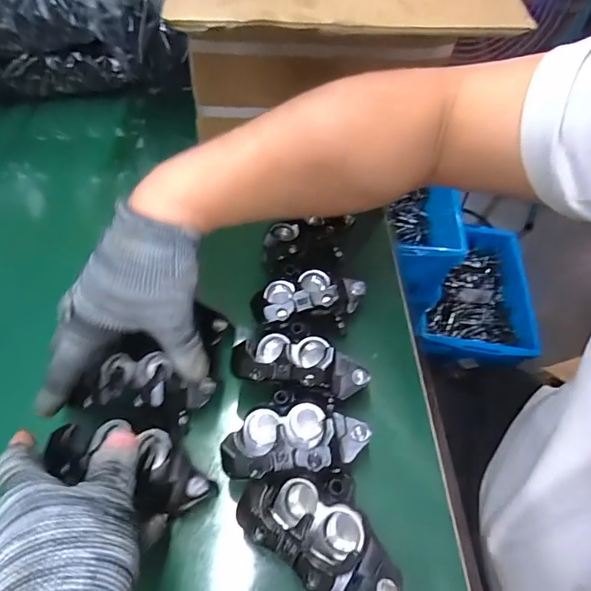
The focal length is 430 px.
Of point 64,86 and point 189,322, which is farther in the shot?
point 64,86

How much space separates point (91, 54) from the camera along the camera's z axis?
56.8cm

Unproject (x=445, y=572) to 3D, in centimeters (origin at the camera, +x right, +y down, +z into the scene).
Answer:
(17.1, 32.0, 49.7)

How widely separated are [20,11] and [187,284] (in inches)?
19.02

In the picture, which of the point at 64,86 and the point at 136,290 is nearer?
the point at 136,290

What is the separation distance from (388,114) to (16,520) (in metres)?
0.316

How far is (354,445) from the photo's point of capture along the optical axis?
321 mm

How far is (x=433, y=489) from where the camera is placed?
0.555m

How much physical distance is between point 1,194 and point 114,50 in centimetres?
32.2

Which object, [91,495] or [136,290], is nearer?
[91,495]

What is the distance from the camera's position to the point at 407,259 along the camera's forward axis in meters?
0.857

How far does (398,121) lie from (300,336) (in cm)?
18.0

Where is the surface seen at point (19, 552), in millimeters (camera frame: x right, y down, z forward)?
(-116, 108, 170)

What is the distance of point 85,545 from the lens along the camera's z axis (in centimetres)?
17.5

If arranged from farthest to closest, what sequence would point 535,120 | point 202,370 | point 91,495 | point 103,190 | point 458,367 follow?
point 458,367, point 103,190, point 202,370, point 535,120, point 91,495

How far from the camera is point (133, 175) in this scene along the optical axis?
73.2 cm

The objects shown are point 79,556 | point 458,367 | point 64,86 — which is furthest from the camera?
point 458,367

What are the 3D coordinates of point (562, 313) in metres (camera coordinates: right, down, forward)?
(0.646, 0.046, 1.083)

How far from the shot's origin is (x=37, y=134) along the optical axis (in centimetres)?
63.9

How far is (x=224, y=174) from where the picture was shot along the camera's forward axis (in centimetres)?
27.0

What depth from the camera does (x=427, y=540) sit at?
52.0 cm

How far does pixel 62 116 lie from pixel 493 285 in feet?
3.845

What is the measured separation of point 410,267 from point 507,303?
536 millimetres
